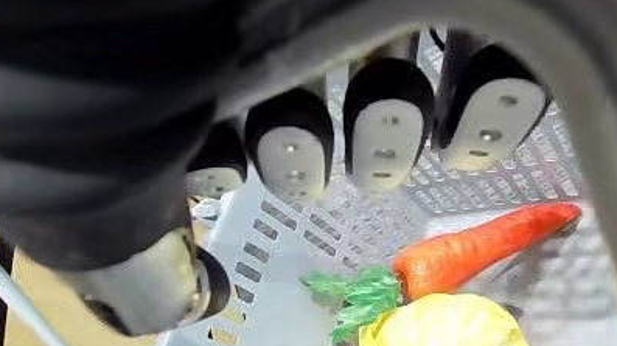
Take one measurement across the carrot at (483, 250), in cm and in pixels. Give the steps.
Real size ≈ 12.2 cm
Edges: (400, 278), (575, 220)
Apparent size = √((575 − 400)² + (278 − 220)²) = 184 px
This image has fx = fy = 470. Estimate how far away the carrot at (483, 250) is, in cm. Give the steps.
Depth = focal length × real size / apparent size = 470 × 12.2 / 184 = 31.2 cm
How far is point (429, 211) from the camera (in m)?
0.356
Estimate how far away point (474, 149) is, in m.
0.100
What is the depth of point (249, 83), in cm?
6.3
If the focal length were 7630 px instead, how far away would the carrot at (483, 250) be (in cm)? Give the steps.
Depth = focal length × real size / apparent size = 7630 × 12.2 / 184 = 505.9 cm
